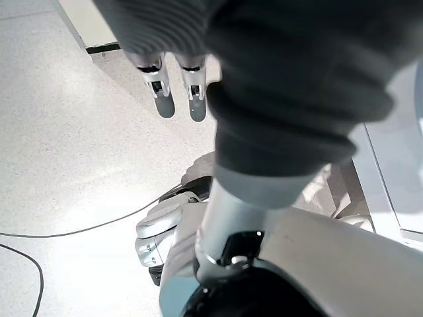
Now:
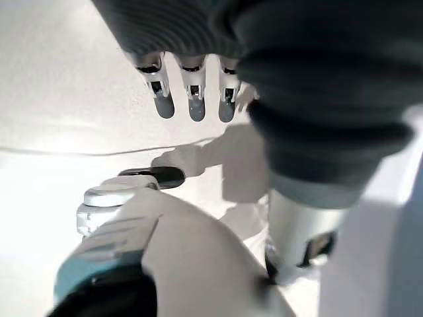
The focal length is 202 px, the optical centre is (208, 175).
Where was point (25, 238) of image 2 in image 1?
[104, 291]
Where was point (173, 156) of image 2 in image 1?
[200, 166]
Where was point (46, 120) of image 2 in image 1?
[82, 180]
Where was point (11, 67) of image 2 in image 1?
[36, 146]
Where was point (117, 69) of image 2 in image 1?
[124, 110]
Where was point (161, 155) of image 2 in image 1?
[188, 170]
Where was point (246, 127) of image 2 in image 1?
hidden
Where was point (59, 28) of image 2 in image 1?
[62, 96]
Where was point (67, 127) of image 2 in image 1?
[102, 179]
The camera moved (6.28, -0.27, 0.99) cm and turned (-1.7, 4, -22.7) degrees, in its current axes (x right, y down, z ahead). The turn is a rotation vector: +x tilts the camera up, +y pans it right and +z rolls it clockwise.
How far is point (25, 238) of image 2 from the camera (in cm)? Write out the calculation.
Match in image 1: (104, 291)
Lens distortion: small
With the camera's turn undone = (104, 291) rotated by (1.7, -4, 22.7) degrees = (50, 235)
Parallax in x = 50 - 25 = 25 px
Pixels from centre = 50 - 208 = -158 px
Depth = (focal length × move right - pixels from centre × move ahead) / parallax = (202 × 6.28 - (-158) × 0.99) / 25 = (1268.56 - (-156.42)) / 25 = 1424.98 / 25 = 57.0 cm
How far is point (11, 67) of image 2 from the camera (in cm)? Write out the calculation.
Match in image 1: (36, 146)
Lens distortion: small
With the camera's turn undone = (36, 146) rotated by (1.7, -4, 22.7) degrees = (37, 66)
Parallax in x = 37 - 11 = 26 px
Pixels from centre = 37 - 208 = -171 px
Depth = (focal length × move right - pixels from centre × move ahead) / parallax = (202 × 6.28 - (-171) × 0.99) / 26 = (1268.56 - (-169.29)) / 26 = 1437.85 / 26 = 55.3 cm
